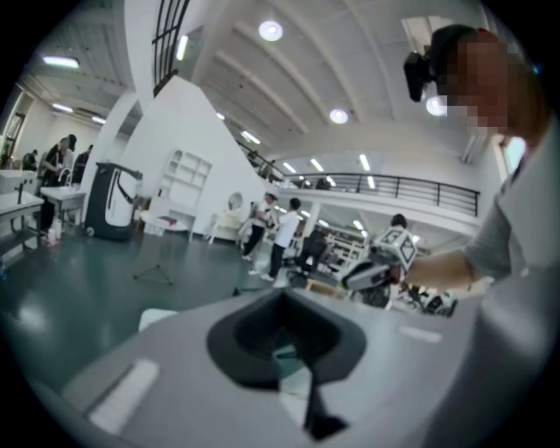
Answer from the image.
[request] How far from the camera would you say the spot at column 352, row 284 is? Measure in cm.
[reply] 24.2 centimeters
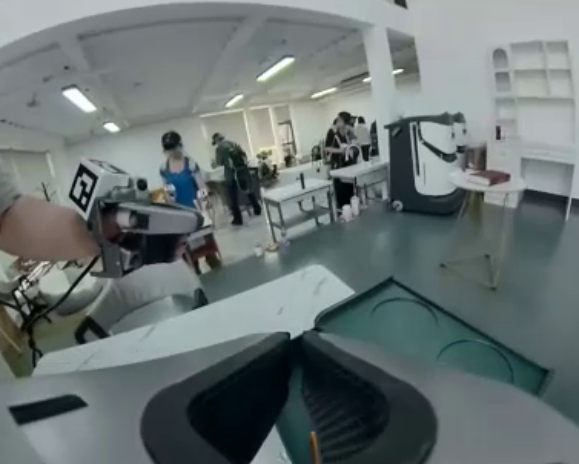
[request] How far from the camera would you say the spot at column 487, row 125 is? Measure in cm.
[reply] 211.9 centimeters
